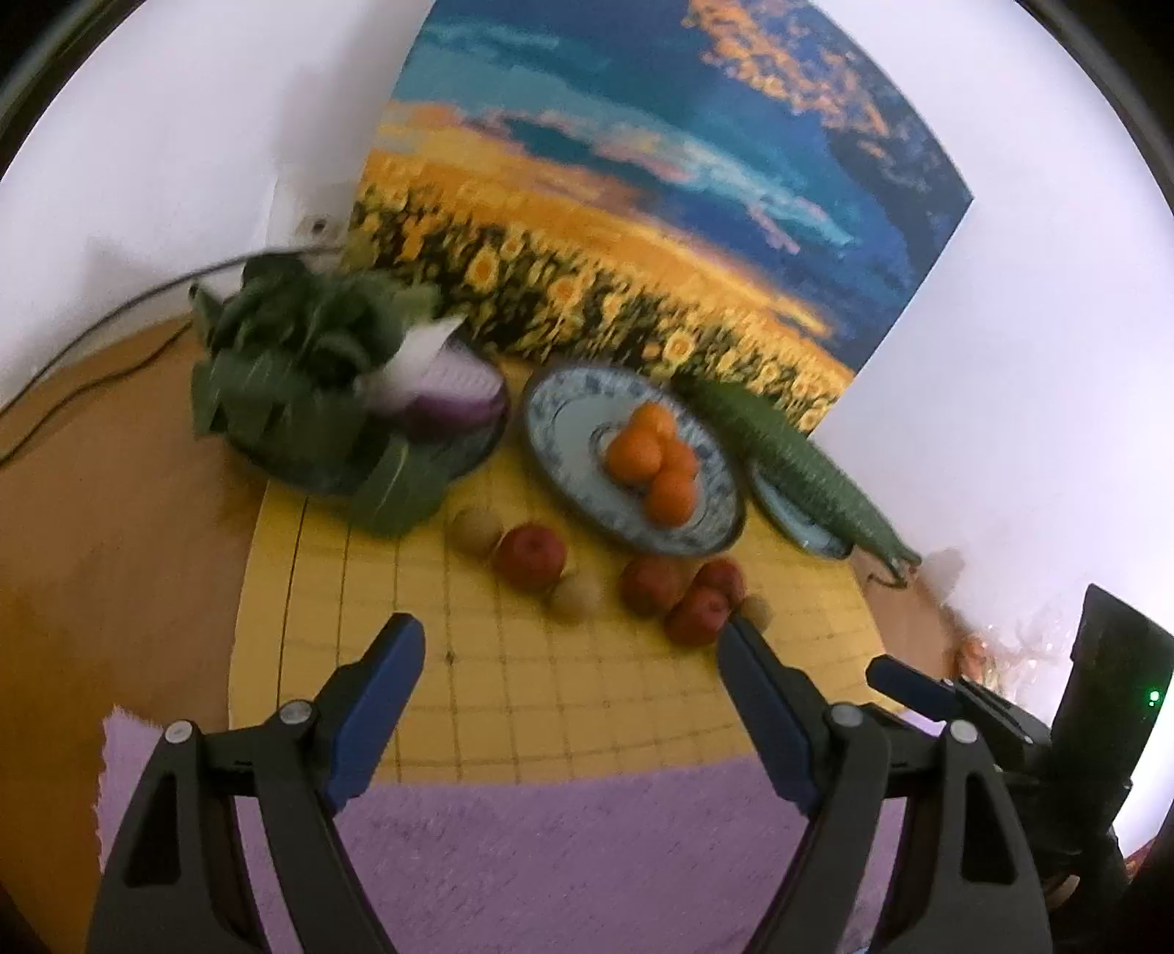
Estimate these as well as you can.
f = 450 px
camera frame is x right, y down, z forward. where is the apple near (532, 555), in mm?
(-15, 25, 202)
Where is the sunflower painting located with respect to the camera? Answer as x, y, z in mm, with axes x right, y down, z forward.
(61, -218, 254)
